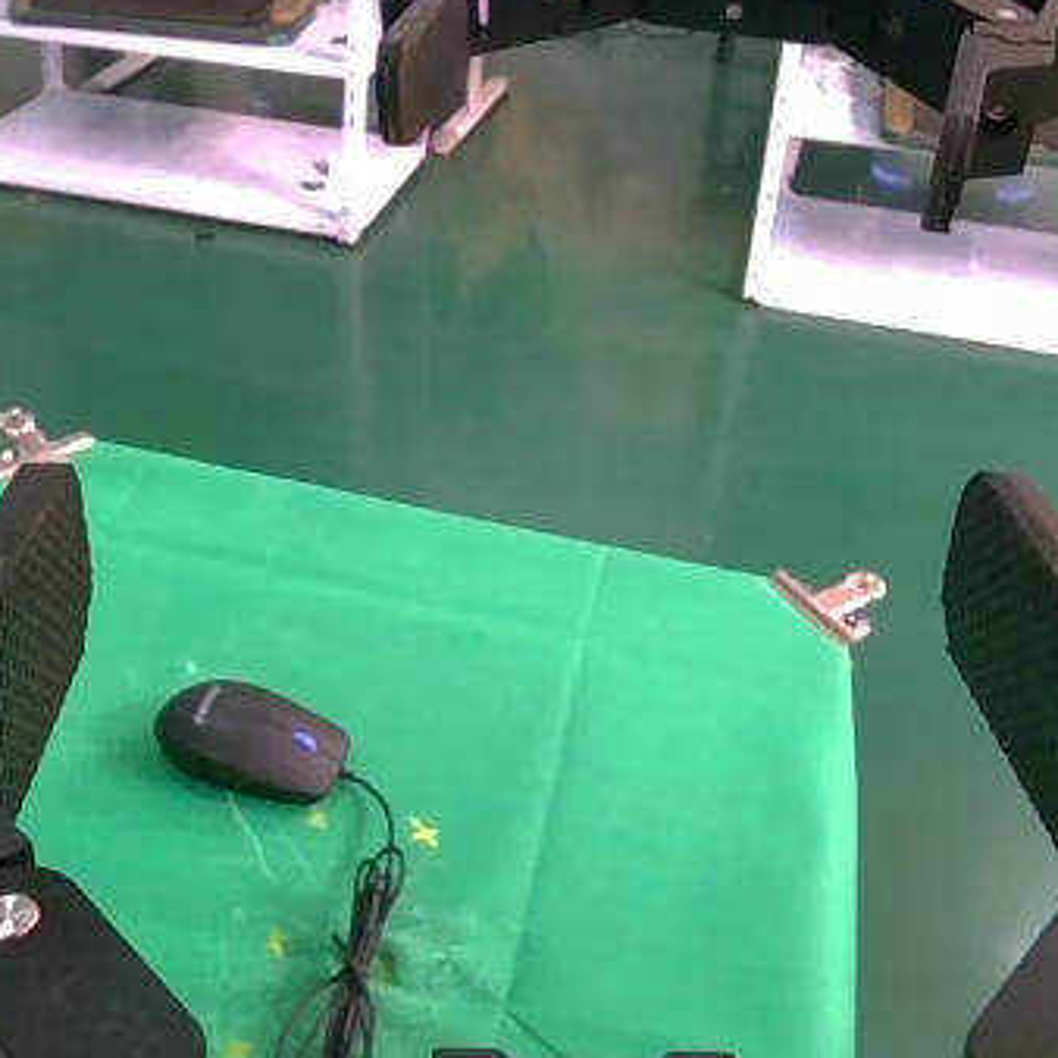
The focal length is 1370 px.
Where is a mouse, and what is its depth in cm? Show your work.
Position in the image: (242, 737)
Edges: (162, 711), (343, 771)
Size in pixels = sqrt((343 - 162)^2 + (771 - 711)^2) = 191 px
Real size ≈ 10.1 cm
Depth = focal length * real size / size in pixels = 1370 * 10.1 / 191 = 72.4 cm
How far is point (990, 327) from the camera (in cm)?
243.2
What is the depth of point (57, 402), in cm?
218.9
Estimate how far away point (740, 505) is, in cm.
204.7
